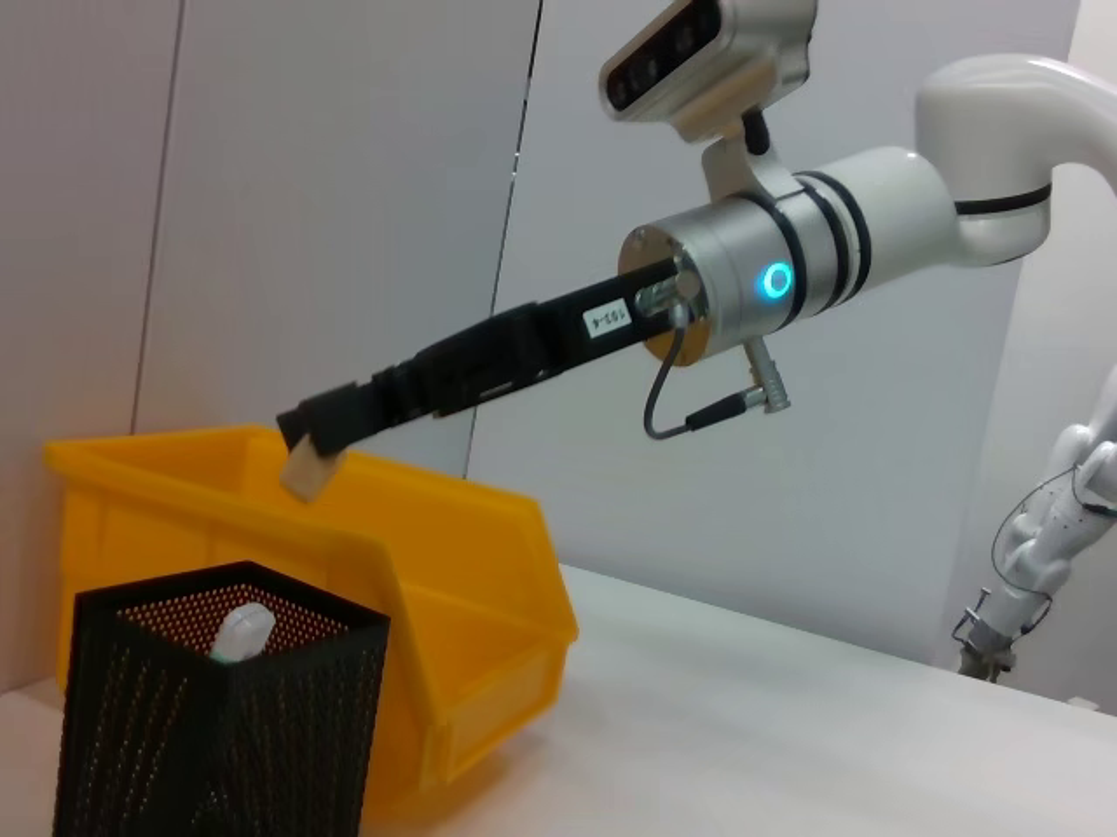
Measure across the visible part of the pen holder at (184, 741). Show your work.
Actual size ≈ 9.6 cm
Edges: (67, 700), (376, 700)
Size in the image = 376 − 67 = 309 px
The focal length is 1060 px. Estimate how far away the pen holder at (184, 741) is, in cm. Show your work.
Distance from the camera = focal length × actual size / size in the image = 1060 × 9.6 / 309 = 32.9 cm
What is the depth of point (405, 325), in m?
0.788
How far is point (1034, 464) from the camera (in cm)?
242.4
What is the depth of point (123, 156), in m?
0.502
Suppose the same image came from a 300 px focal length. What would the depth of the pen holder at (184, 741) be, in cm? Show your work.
Distance from the camera = focal length × actual size / size in the image = 300 × 9.6 / 309 = 9.3 cm
